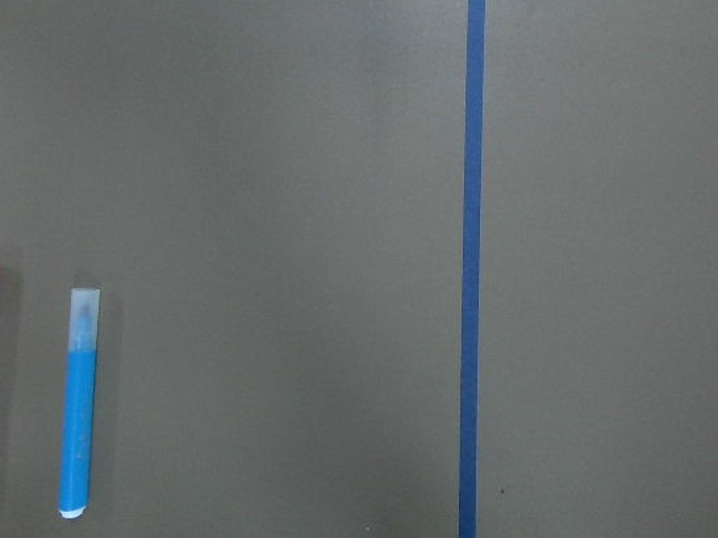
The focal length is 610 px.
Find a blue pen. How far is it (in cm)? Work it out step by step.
Position in the image: (83, 297)
Edge pixels: (72, 518), (85, 288)
Apparent span = sqrt((85 - 72)^2 + (518 - 288)^2) = 230 px
Real span: about 13.3 cm
Distance from the camera = focal length * real span / apparent span = 610 * 13.3 / 230 = 35.3 cm
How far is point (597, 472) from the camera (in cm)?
36.4
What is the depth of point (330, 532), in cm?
36.3
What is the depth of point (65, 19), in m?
0.355
